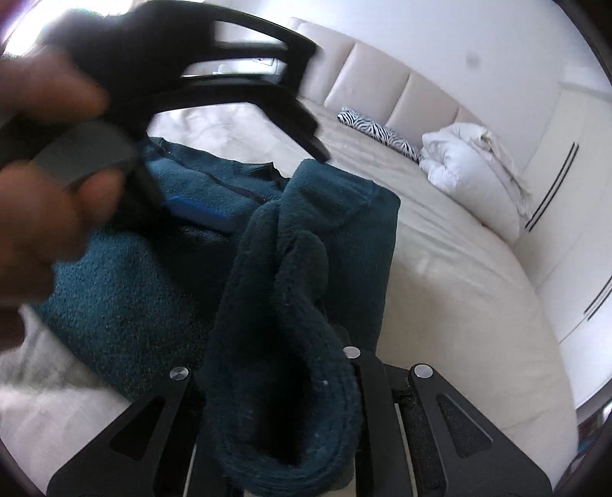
how far away is point (440,77) from the padded headboard at (383,84)
(in m) Tell me briefly. Roughly 0.51 metres in a straight line.
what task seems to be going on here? handling or folding a garment
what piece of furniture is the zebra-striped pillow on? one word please bed
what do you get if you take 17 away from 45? it's 28
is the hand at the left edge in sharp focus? no, the hand on the left looks blurry.
Measured from the camera, is the bundled white duvet at (471,161) farther than the padded headboard at (383,84)? Write 1 for yes and 0 for no. 0
Let me know the depth of the zebra-striped pillow at (379,132). (in m) Answer in a sentence. That's 1.28 metres.
